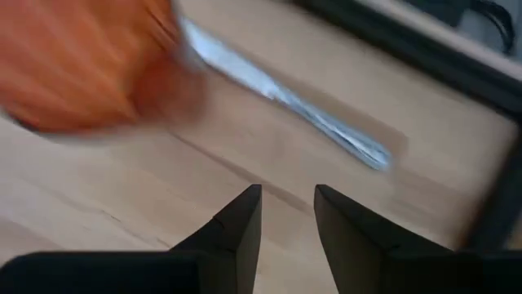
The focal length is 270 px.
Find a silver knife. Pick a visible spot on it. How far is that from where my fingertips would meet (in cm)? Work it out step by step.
Where the fingertips would meet: at (288, 195), depth ≈ 10.9 cm
Silver knife: at (280, 97), depth ≈ 22.6 cm
Forward = object depth − fingertip depth = 22.6 − 10.9 = 11.7 cm
Right of the fingertips ≈ 0.5 cm
Down from the fingertips ≈ -6.3 cm
Total distance = √(forward² + right² + down²) = √(11.7² + 0.5² + (-6.3)²) = 13.3 cm
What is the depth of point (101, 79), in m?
0.23
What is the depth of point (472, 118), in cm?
22.3
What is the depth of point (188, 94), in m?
0.23
